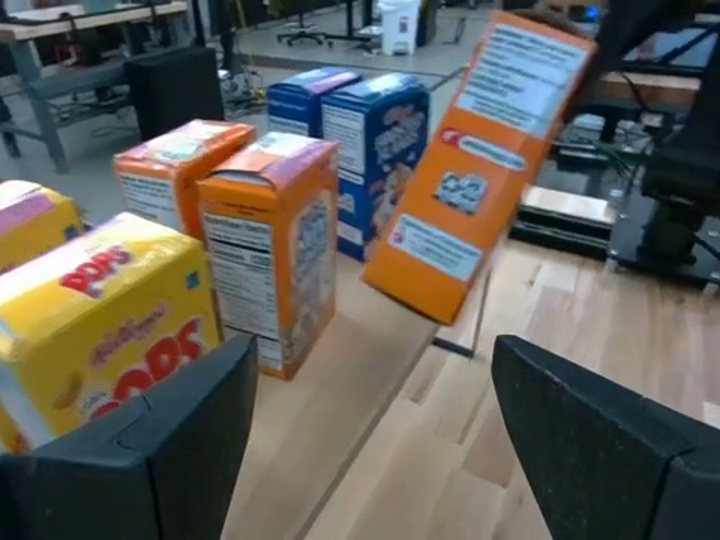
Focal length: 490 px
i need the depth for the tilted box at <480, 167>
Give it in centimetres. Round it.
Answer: Its depth is about 19 cm.
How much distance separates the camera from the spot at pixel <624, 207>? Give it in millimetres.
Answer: Depth: 712 mm.
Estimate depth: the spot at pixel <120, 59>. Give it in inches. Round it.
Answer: 137 in or so.
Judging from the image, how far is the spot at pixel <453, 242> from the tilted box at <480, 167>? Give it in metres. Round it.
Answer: Best guess: 0.03 m.
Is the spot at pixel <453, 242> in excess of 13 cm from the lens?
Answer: Yes
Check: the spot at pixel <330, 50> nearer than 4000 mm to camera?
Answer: No
